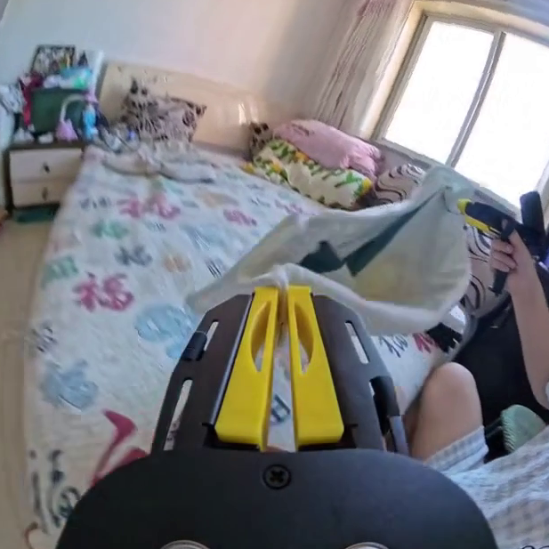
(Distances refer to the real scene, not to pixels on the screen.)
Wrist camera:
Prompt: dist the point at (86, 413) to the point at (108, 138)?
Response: 1769 millimeters

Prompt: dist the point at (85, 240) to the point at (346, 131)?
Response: 2329 millimeters

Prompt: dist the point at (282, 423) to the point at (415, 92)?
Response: 2751 millimeters

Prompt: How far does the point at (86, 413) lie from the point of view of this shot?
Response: 247 millimeters

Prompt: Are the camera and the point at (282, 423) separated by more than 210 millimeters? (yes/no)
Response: Yes

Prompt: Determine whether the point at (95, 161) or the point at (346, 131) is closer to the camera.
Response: The point at (95, 161)

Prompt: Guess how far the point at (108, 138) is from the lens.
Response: 1324 millimeters

